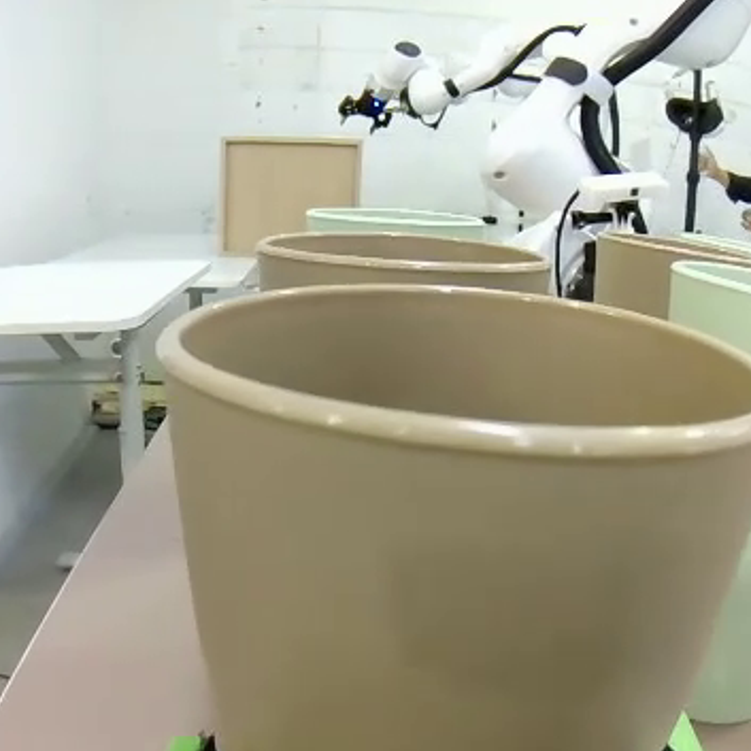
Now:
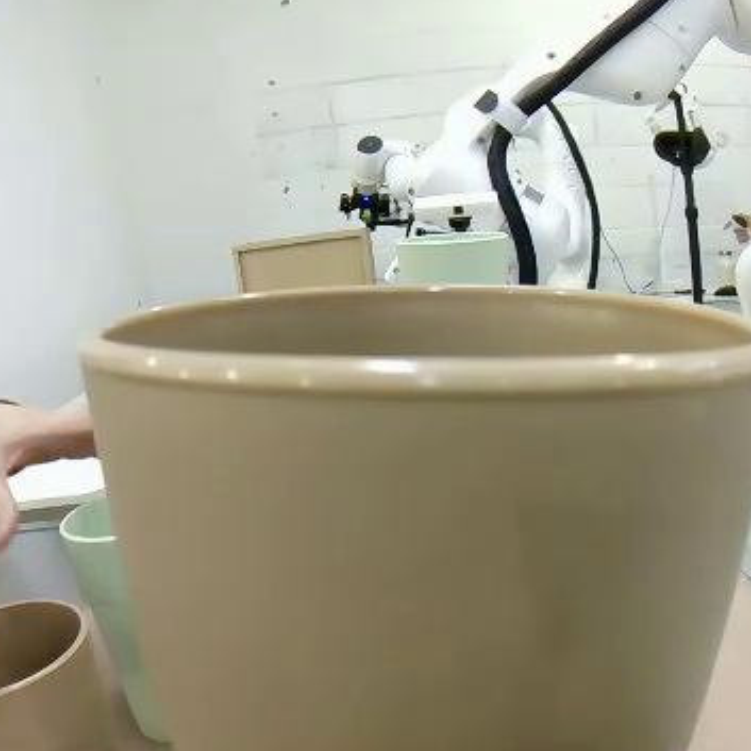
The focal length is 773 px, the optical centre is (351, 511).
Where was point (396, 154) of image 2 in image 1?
[426, 67]
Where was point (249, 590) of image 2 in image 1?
moved
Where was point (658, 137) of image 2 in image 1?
[670, 102]
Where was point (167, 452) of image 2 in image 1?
moved
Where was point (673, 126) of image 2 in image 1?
[687, 94]
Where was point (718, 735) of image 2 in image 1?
out of view
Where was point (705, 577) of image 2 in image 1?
on the gripper
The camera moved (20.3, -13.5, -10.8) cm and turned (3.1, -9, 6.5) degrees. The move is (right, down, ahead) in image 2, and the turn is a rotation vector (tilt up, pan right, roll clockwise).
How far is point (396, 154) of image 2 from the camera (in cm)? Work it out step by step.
In image 1: (426, 67)
Lens distortion: too large to triangulate
Depth ≈ 170.4 cm
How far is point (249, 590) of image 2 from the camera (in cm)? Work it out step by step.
In image 1: it moved, so can't triangulate
Depth ≈ 6.5 cm
